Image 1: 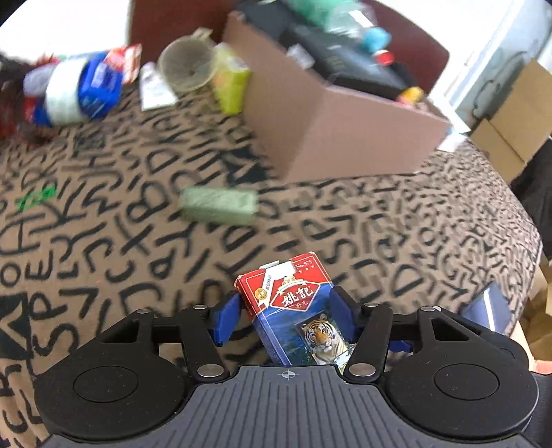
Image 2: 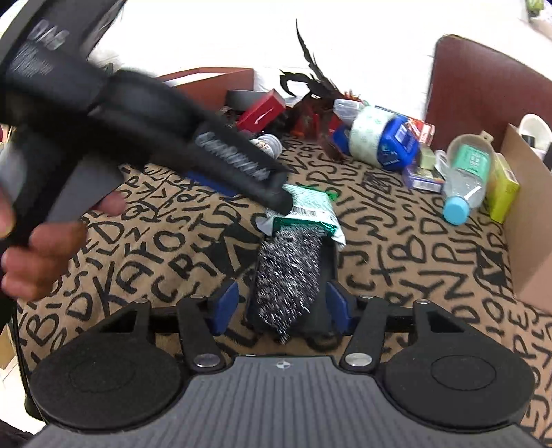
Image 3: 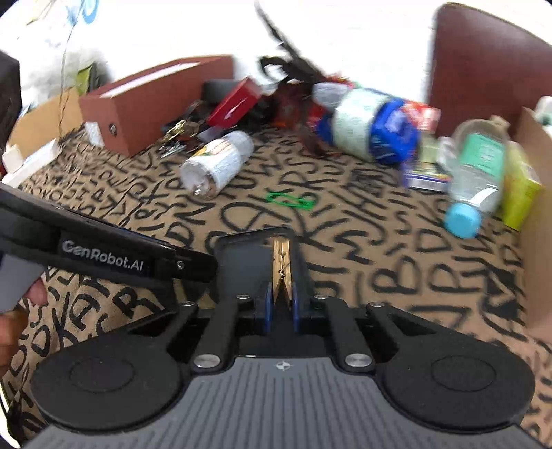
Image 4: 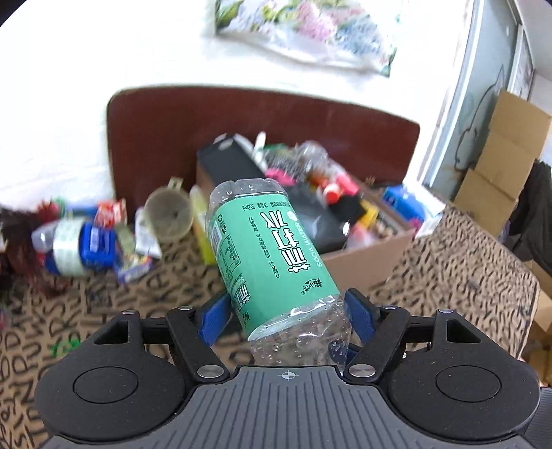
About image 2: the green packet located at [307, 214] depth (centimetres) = 19.8
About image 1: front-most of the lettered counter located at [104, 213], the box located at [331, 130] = lettered counter
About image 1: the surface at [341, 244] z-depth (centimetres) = 23.7
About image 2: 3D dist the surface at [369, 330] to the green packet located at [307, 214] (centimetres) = 13.4
